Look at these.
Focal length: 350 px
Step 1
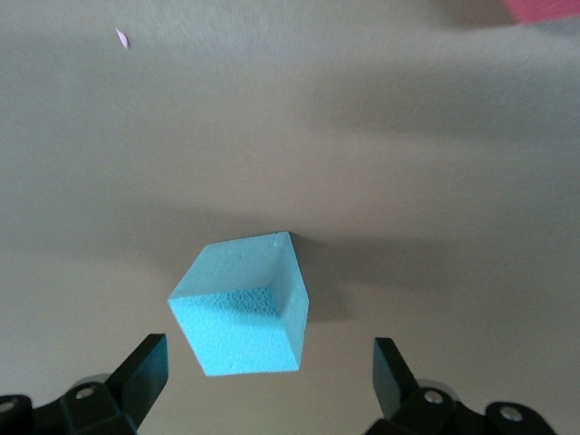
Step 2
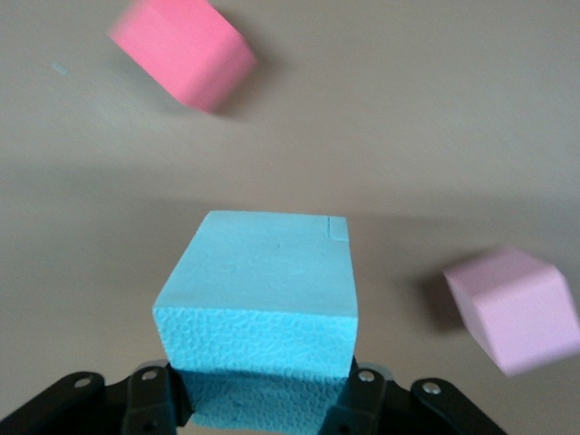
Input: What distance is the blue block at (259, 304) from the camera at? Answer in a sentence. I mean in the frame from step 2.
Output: The blue block at (259, 304) has a depth from the camera of 100 mm.
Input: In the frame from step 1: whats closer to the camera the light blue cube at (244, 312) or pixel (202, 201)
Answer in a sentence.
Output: Comparing the light blue cube at (244, 312) with pixel (202, 201), the nearer to the camera is the light blue cube at (244, 312).
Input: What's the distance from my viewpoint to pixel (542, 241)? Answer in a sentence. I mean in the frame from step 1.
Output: Pixel (542, 241) sits 212 mm from the camera.
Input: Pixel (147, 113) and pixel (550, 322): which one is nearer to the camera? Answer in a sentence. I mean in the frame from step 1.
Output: Between pixel (147, 113) and pixel (550, 322), the one closer to the camera is pixel (147, 113).
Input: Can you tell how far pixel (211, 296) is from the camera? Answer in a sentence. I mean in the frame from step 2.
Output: Pixel (211, 296) has a depth from the camera of 103 mm.
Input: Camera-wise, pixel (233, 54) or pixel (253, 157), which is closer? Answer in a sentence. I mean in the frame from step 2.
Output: Checking pixel (233, 54) against pixel (253, 157), the one with less depth is pixel (233, 54).
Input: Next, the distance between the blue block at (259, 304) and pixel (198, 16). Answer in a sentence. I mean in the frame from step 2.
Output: The blue block at (259, 304) and pixel (198, 16) are 205 mm apart.
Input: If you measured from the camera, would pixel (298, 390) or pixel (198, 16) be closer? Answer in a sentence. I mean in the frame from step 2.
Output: Of pixel (298, 390) and pixel (198, 16), the shallower in depth is pixel (298, 390).
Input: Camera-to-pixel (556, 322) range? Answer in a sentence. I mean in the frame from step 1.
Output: Measured from the camera, pixel (556, 322) is 236 mm away.
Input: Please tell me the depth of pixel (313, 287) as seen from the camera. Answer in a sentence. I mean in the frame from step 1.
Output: Measured from the camera, pixel (313, 287) is 246 mm away.
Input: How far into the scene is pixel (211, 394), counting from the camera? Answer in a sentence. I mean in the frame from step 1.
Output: From where the picture was taken, pixel (211, 394) is about 309 mm away.
